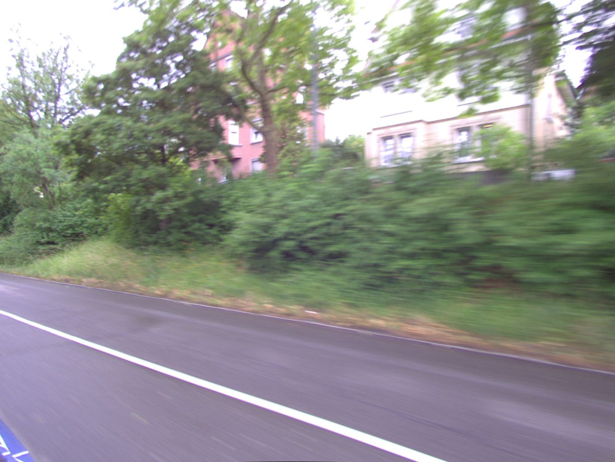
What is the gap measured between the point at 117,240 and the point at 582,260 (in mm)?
15024

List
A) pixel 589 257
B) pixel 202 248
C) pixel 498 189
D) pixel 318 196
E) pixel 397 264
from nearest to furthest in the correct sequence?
pixel 589 257, pixel 397 264, pixel 498 189, pixel 318 196, pixel 202 248

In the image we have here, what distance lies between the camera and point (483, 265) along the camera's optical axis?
7.19m

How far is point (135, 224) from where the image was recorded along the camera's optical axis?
15823mm

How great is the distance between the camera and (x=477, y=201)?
7.68m

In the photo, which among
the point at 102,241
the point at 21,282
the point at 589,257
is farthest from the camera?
the point at 102,241

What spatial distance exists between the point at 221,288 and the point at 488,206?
20.3 ft

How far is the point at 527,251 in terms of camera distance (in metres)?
7.03

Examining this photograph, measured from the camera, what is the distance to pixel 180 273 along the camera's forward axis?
11.4 meters

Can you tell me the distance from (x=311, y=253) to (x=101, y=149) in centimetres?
980

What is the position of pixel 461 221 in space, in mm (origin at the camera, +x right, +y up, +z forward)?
(2536, 151, 6443)

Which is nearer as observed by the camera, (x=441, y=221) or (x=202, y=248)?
(x=441, y=221)

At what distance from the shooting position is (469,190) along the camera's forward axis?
25.6ft

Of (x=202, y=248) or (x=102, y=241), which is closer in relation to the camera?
(x=202, y=248)

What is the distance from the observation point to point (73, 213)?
734 inches

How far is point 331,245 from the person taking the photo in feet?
26.5

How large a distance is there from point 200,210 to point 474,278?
8.90 meters

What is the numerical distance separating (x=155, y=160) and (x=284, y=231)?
7.61m

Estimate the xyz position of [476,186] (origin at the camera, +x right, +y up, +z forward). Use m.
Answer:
(3.31, 0.85, 7.63)

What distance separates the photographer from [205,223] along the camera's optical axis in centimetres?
1273

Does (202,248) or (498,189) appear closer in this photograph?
(498,189)

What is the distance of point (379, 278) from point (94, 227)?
52.4 ft

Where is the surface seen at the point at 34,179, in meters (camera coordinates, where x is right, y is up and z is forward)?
(-14.34, 2.61, 19.65)
